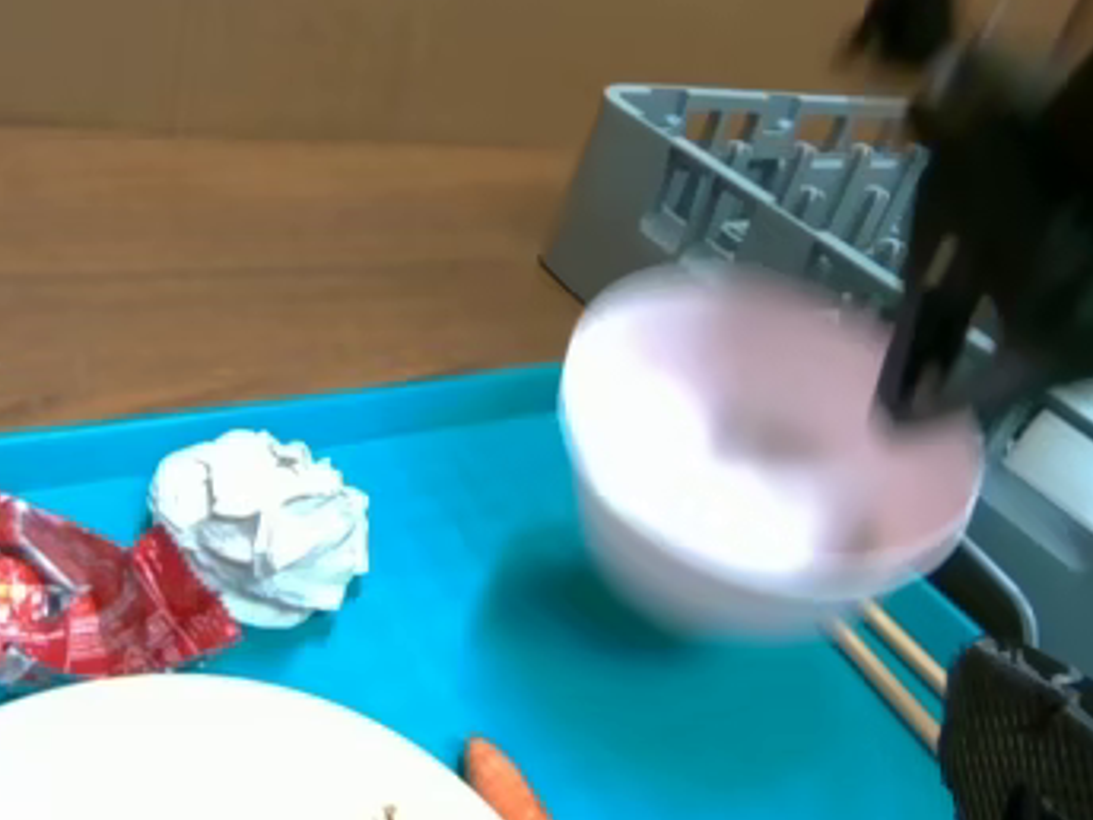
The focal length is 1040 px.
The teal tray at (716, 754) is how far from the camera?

31.4 cm

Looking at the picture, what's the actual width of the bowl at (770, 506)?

11.7 cm

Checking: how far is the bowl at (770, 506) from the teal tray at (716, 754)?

7.8 cm

